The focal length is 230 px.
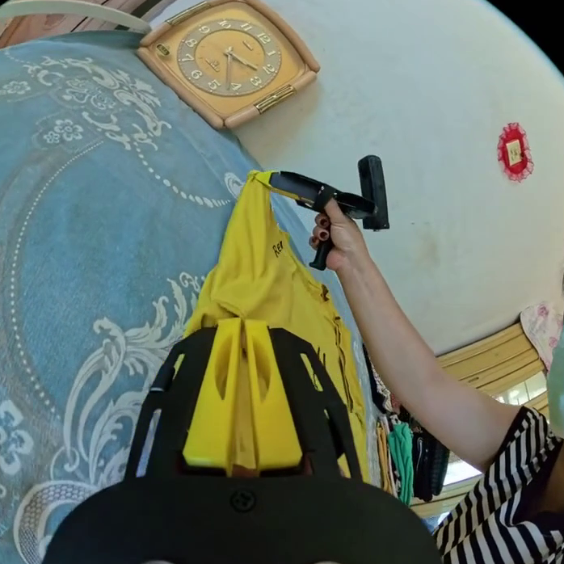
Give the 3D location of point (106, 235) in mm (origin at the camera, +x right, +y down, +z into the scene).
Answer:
(-169, -55, 181)

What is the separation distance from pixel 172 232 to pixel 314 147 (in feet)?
2.687

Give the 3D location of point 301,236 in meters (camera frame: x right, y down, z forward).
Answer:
(0.083, -0.189, 0.944)

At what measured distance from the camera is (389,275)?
126.3cm

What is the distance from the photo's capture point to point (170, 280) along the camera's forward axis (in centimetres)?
23.7

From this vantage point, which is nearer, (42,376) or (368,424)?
(42,376)

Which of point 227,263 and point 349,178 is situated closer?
point 227,263

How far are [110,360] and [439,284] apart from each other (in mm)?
1615

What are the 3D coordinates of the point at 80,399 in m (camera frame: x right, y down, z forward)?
(-0.137, 0.075, 0.099)

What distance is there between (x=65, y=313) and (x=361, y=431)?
3.000 feet

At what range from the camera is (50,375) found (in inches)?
3.47

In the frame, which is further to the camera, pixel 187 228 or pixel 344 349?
pixel 344 349

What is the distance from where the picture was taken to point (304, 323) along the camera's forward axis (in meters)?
0.541

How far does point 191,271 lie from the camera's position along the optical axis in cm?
27.9

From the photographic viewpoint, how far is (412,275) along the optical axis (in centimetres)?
125.3

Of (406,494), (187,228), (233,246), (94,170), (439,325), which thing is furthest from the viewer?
(439,325)

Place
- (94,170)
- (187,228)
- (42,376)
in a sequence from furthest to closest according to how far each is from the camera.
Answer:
(187,228), (94,170), (42,376)

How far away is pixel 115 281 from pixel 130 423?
126 mm

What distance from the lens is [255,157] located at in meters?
0.896

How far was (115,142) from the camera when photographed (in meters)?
0.243

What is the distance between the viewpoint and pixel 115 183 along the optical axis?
218 mm

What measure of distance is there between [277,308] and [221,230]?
0.175 metres

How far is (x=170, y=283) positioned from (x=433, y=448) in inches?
76.29
